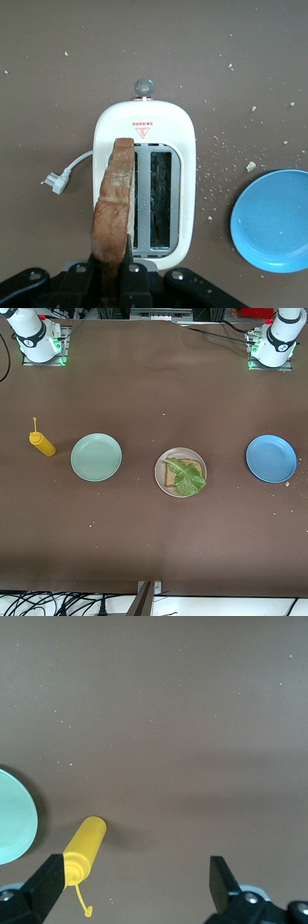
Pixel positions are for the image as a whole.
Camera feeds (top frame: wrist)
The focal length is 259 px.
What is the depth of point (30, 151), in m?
0.482
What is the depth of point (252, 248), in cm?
48.9
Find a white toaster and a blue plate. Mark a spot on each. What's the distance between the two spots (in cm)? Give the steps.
White toaster: pixel (181, 131), depth ≈ 30.9 cm
Blue plate: pixel (284, 220), depth ≈ 48.0 cm
Gap across the image ≈ 27.6 cm
Depth gap = 48.0 − 30.9 = 17.1 cm
Straight-line distance = √(gap across the image² + depth gap²) = √(27.6² + 17.1²) = 32.5 cm
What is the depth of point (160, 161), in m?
0.325
